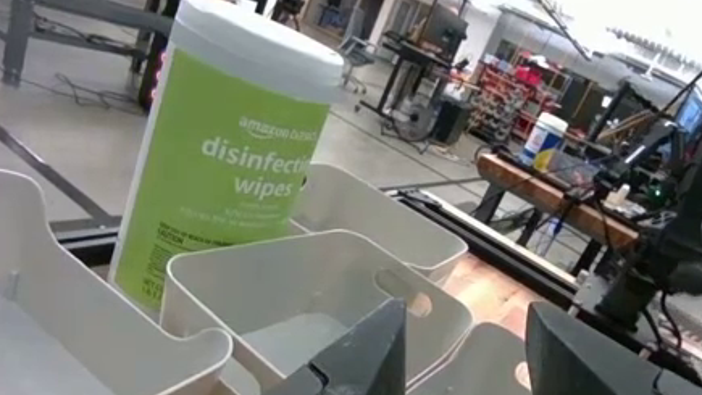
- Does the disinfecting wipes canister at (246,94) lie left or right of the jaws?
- Left
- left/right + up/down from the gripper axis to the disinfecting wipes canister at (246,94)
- Left by 11.3 cm, up by 3.3 cm
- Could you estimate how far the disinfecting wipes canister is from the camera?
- 30.0 cm
